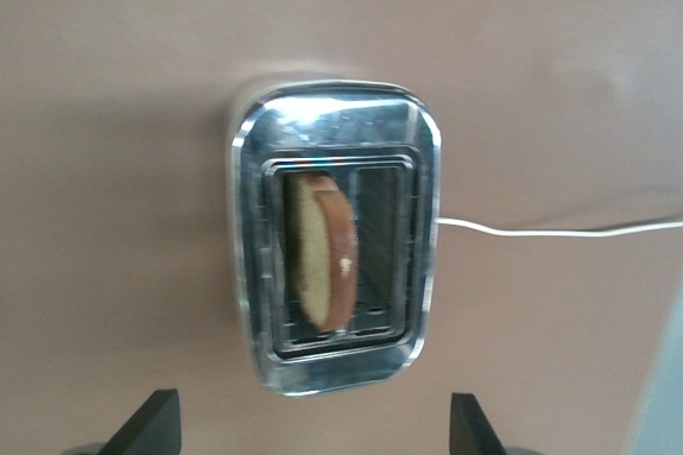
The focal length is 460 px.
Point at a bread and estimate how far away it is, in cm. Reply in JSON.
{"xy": [322, 252], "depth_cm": 29.8}
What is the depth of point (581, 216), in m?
0.627
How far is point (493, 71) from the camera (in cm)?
52.4
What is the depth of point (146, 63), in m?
0.430
